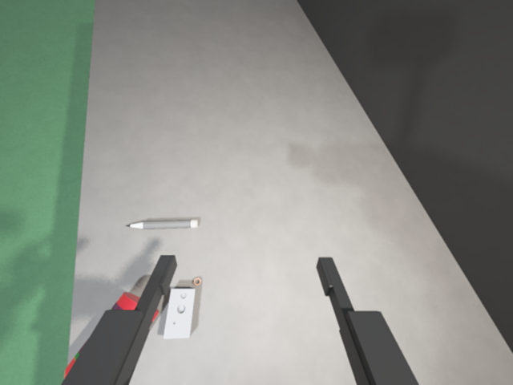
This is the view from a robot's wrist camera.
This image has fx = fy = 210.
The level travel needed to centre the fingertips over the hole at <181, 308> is 8 cm.
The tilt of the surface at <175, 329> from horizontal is 0°.
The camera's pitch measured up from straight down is 28°.
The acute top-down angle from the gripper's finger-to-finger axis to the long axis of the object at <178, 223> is 6°.
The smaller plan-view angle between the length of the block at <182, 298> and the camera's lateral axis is 90°.
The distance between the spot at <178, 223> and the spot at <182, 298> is 14 cm.
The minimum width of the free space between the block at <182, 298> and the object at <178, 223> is 12 cm.
